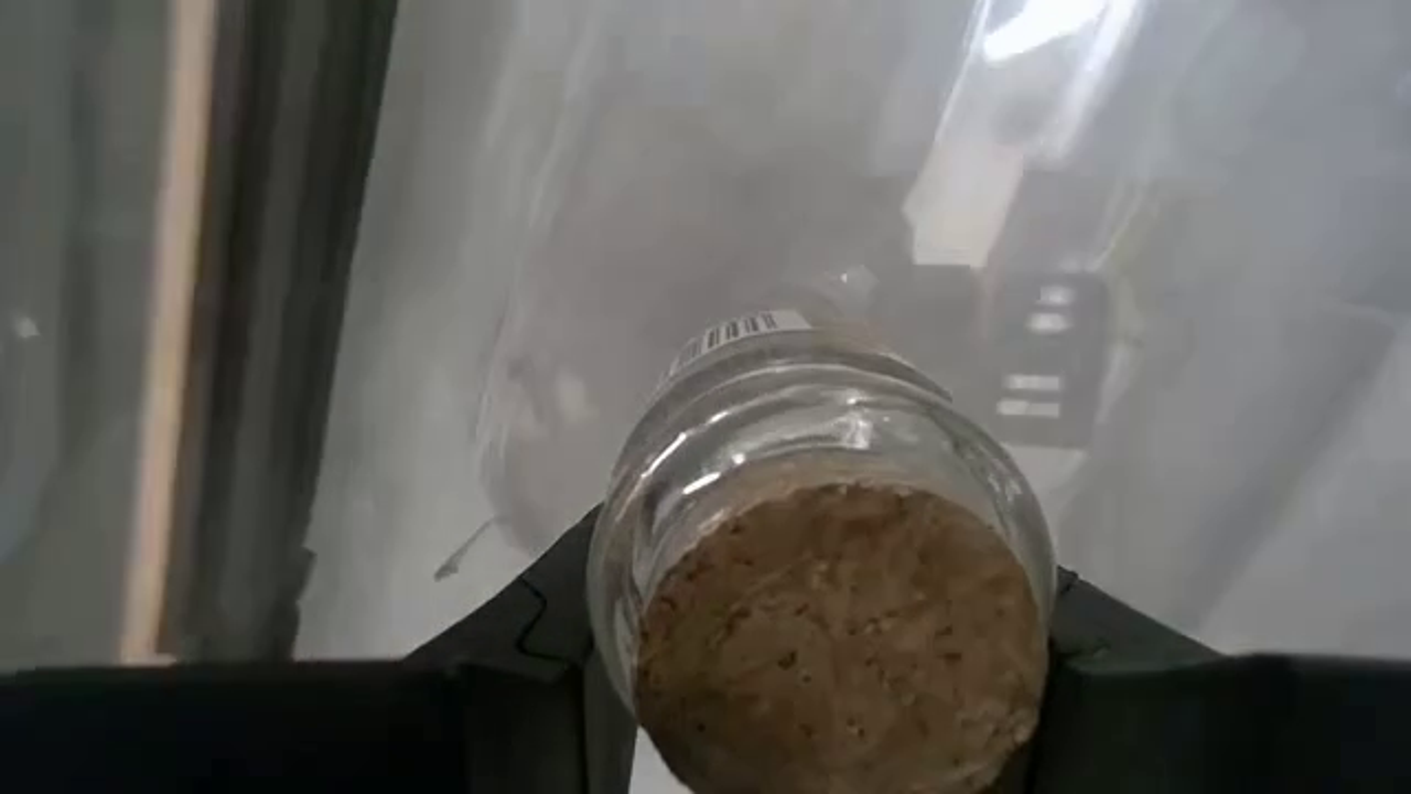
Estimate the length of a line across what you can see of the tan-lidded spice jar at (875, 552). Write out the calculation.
True size ~ 4.5 cm
Endpoints: (591, 552), (1050, 552)
Size in the image = 1050 - 591 = 459 px
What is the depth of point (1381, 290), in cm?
12.1
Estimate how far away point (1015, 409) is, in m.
0.134
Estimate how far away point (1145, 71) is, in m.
0.116
